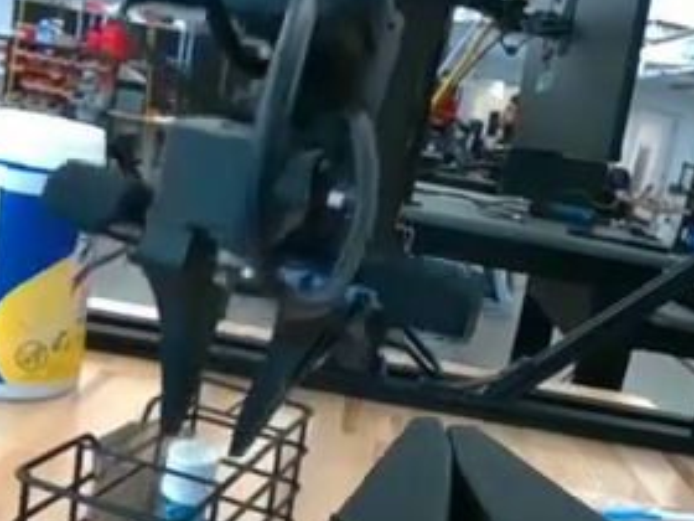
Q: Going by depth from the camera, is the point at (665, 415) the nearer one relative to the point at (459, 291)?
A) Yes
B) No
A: B)
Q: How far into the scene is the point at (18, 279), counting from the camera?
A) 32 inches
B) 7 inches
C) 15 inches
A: C)
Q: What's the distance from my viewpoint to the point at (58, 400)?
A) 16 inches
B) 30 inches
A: A)
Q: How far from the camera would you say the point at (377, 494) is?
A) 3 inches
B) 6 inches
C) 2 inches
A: A)
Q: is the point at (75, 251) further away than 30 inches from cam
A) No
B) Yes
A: A)
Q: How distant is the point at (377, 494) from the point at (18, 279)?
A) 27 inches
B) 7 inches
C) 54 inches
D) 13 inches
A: D)
